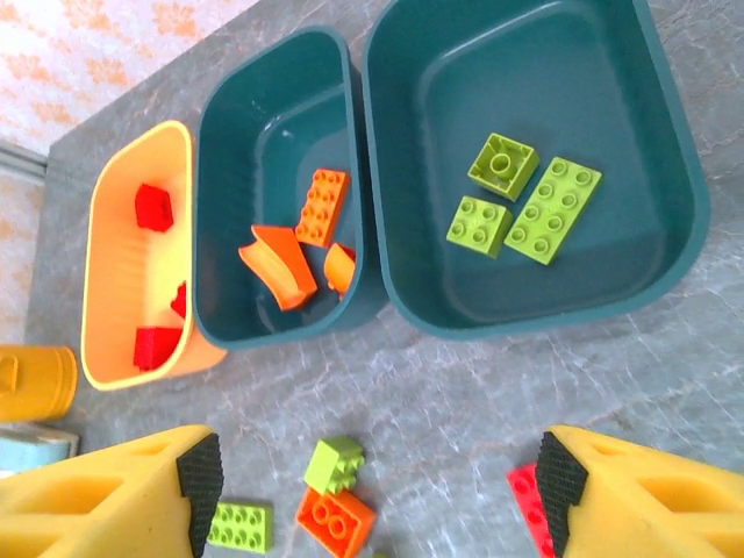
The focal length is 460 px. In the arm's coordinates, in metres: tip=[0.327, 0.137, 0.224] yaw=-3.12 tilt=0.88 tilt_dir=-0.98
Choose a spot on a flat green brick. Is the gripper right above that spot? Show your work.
Flat green brick: at (240, 526)
Spot straight below the gripper: (572, 411)
Error right in the picture ≈ -0.258 m
Error up in the picture ≈ -0.094 m
Picture right, in the arm's axes = (cos(yaw), sin(yaw)) = (cos(-3.12), sin(-3.12)) = (-1.000, -0.022)
Picture up, in the arm's axes = (-sin(yaw), cos(yaw)) = (0.022, -1.000)
Move = error right × picture right + error up × picture up = -0.258 × (-1.000, -0.022) + (-0.094) × (0.022, -1.000) = (0.256, 0.100) m
New position = tip + move = (0.327, 0.137) + (0.256, 0.100) = (0.583, 0.237) m
Distance to move = √(0.256² + 0.100²) = 0.275 m
Lined up (within 0.02 m)? 0.275 ≥ 0.02, so no
